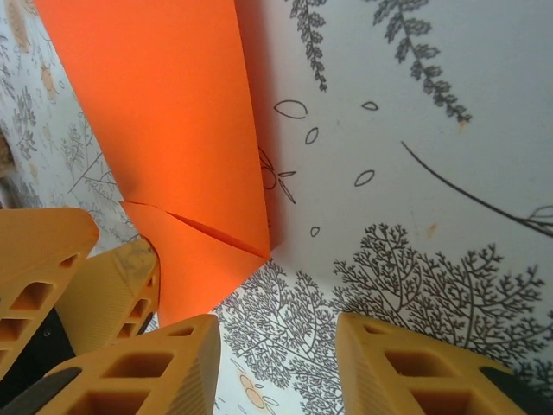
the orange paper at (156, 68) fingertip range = 3.3 inches.
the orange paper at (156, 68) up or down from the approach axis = Up.
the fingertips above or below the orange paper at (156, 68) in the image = Below.
